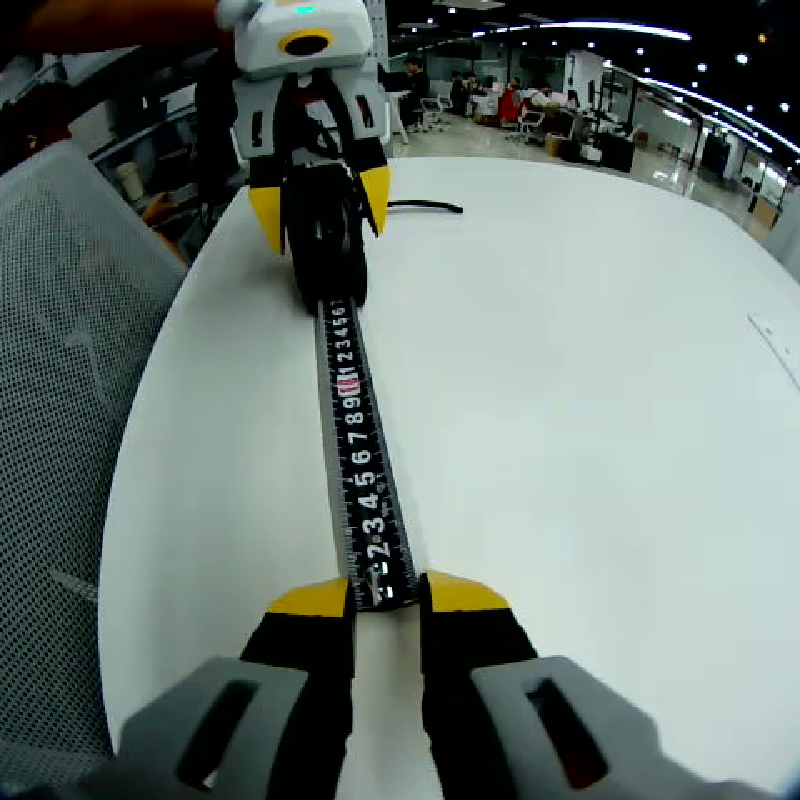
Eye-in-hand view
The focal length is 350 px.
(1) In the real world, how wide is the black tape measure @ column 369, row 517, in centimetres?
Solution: Approximately 2.6 cm.
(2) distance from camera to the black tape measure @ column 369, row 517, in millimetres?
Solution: Roughly 127 mm.
